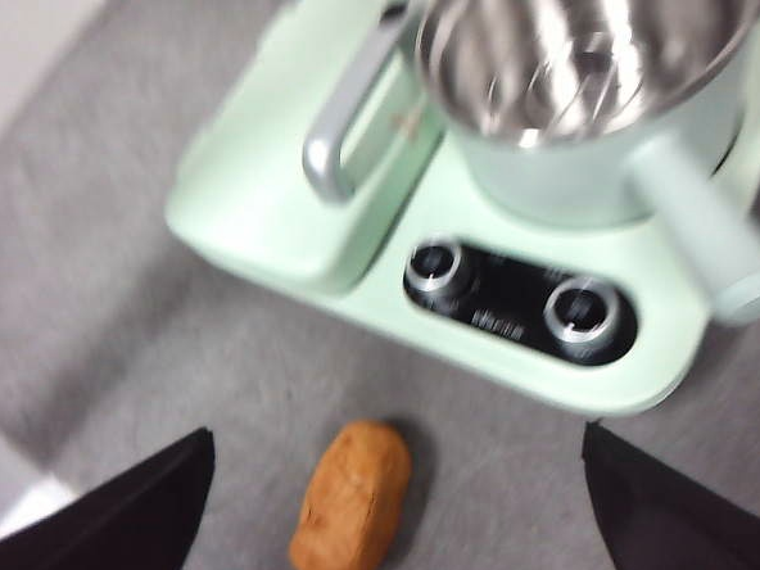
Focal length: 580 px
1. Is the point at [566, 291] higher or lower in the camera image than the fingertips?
Higher
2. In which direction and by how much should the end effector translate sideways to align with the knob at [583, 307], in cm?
Right: 9.0 cm
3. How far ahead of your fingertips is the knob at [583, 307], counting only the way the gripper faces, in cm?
About 16.0 cm
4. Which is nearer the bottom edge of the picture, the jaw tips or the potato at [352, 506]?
The potato at [352, 506]
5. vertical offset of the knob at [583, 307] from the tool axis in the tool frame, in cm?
Down: 3.1 cm
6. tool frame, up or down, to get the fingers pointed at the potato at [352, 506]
Down
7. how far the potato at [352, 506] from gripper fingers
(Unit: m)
About 0.210 m
